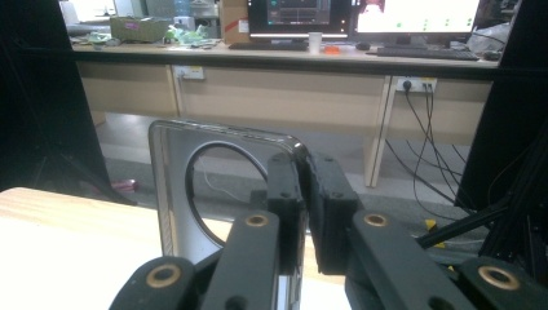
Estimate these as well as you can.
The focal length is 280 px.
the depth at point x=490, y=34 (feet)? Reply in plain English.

4.5 feet from the camera.

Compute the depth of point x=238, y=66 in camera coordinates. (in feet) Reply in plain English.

Roughly 3.4 feet from the viewpoint.

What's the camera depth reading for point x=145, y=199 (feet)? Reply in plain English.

Point x=145, y=199 sits about 5.2 feet away.

